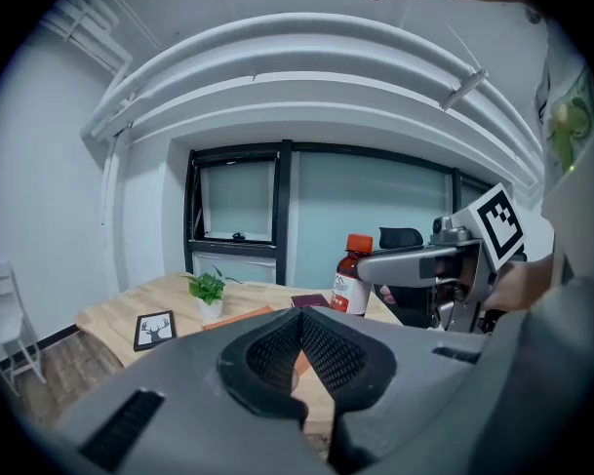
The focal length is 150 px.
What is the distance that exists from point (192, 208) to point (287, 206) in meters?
0.910

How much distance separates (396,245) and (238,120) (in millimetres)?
1396

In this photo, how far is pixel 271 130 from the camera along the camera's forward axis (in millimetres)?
921

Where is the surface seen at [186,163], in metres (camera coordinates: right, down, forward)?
(-1.025, -0.688, 1.097)

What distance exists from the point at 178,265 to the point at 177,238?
25.1 cm

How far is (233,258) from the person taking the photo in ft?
4.198

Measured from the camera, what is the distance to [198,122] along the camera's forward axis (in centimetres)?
84.1

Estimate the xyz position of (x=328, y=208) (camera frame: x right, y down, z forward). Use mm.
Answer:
(257, -242, 1187)

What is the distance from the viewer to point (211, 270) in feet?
4.321

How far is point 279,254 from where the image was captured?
45.30 inches

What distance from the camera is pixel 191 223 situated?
121.3 cm

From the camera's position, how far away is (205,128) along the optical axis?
83.8 cm

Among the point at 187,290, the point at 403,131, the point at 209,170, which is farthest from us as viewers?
the point at 209,170

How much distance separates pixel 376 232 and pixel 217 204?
4.991 ft

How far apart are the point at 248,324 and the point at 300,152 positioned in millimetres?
1323

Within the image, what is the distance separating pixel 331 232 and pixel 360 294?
42.67 inches

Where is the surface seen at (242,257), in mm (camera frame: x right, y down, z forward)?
(-488, 184, 1266)

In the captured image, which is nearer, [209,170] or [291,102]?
[291,102]

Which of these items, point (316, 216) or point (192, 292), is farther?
point (316, 216)

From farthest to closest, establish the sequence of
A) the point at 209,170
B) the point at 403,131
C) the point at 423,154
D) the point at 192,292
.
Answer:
the point at 209,170 → the point at 423,154 → the point at 403,131 → the point at 192,292

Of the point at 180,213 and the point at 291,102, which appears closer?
the point at 291,102

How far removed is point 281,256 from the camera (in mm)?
1152

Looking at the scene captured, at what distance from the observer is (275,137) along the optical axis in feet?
3.336
